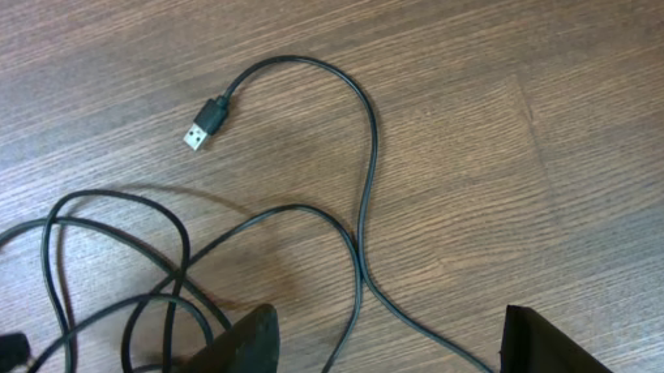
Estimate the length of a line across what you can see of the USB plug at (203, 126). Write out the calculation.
Physical size: about 3.3 cm
Opposite edges: (190, 145), (224, 99)
Apparent size = sqrt((224 - 190)^2 + (145 - 99)^2) = 57 px
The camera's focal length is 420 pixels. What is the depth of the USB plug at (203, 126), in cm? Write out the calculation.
Depth = focal length * physical size / apparent size = 420 * 3.3 / 57 = 24.3 cm
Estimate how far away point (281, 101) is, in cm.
25.0
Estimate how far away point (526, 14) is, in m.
0.252
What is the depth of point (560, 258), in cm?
24.8
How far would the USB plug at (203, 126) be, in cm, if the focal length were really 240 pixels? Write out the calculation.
Depth = focal length * physical size / apparent size = 240 * 3.3 / 57 = 13.9 cm
